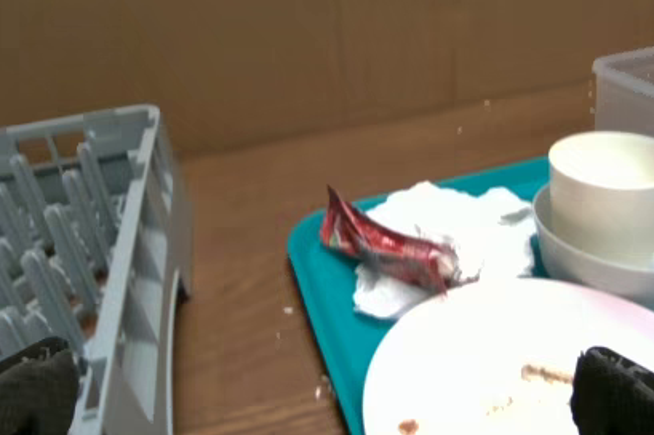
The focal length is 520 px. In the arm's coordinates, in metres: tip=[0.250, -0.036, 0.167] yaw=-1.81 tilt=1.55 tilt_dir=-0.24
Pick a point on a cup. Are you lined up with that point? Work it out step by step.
Cup: at (619, 171)
Where the gripper would land if lowered straight down: below the picture
Error right in the picture ~ 0.182 m
Error up in the picture ~ 0.232 m
Picture right, in the arm's axes = (cos(yaw), sin(yaw)) = (cos(-1.81), sin(-1.81)) = (-0.237, -0.972)
Picture up, in the arm's axes = (-sin(yaw), cos(yaw)) = (0.972, -0.237)
Move = error right * picture right + error up * picture up = 0.182 * (-0.237, -0.972) + 0.232 * (0.972, -0.237) = (0.182, -0.232) m
New position = tip + move = (0.250, -0.036) + (0.182, -0.232) = (0.432, -0.268) m
Length of the move = sqrt(0.182**2 + (-0.232)**2) = 0.295 m
Lined up (within 0.02 m)? 0.295 >= 0.02, so no
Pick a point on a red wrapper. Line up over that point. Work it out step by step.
Red wrapper: at (410, 259)
Where the gripper would land if lowered straight down: below the picture
Error right in the picture ~ 0.042 m
Error up in the picture ~ 0.206 m
Picture right, in the arm's axes = (cos(yaw), sin(yaw)) = (cos(-1.81), sin(-1.81)) = (-0.237, -0.972)
Picture up, in the arm's axes = (-sin(yaw), cos(yaw)) = (0.972, -0.237)
Move = error right * picture right + error up * picture up = 0.042 * (-0.237, -0.972) + 0.206 * (0.972, -0.237) = (0.190, -0.090) m
New position = tip + move = (0.250, -0.036) + (0.190, -0.090) = (0.440, -0.126) m
Length of the move = sqrt(0.190**2 + (-0.090)**2) = 0.210 m
Lined up before moving (within 0.02 m)? 0.210 >= 0.02, so no
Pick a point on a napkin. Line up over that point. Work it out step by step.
Napkin: at (483, 223)
Where the gripper would land if lowered straight down: below the picture
Error right in the picture ~ 0.102 m
Error up in the picture ~ 0.253 m
Picture right, in the arm's axes = (cos(yaw), sin(yaw)) = (cos(-1.81), sin(-1.81)) = (-0.237, -0.972)
Picture up, in the arm's axes = (-sin(yaw), cos(yaw)) = (0.972, -0.237)
Move = error right * picture right + error up * picture up = 0.102 * (-0.237, -0.972) + 0.253 * (0.972, -0.237) = (0.222, -0.159) m
New position = tip + move = (0.250, -0.036) + (0.222, -0.159) = (0.472, -0.195) m
Length of the move = sqrt(0.222**2 + (-0.159)**2) = 0.273 m
Lined up before moving (within 0.02 m)? 0.273 >= 0.02, so no
